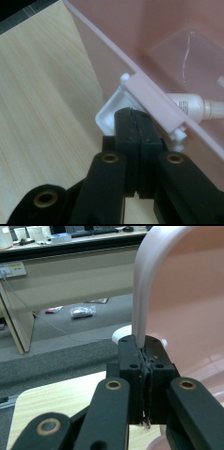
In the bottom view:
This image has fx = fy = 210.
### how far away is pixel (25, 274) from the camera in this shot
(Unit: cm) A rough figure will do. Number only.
132

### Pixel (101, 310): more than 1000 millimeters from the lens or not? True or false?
True

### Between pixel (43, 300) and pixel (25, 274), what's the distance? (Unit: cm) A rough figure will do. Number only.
21

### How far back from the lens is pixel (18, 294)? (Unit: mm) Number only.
1383

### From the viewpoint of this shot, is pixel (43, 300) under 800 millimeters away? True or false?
False

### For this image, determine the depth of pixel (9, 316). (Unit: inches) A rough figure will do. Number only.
57

